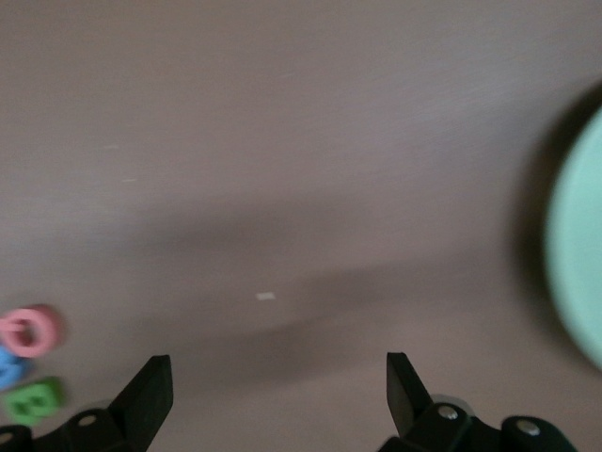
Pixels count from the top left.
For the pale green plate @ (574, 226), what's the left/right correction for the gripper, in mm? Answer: 164 mm right
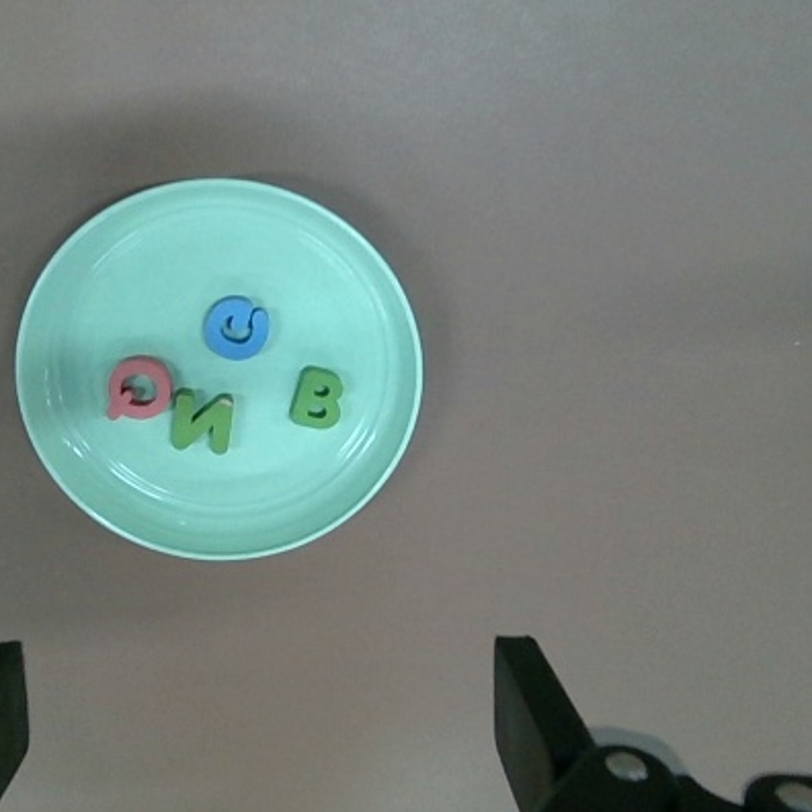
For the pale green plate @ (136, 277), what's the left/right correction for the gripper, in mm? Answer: 74 mm left
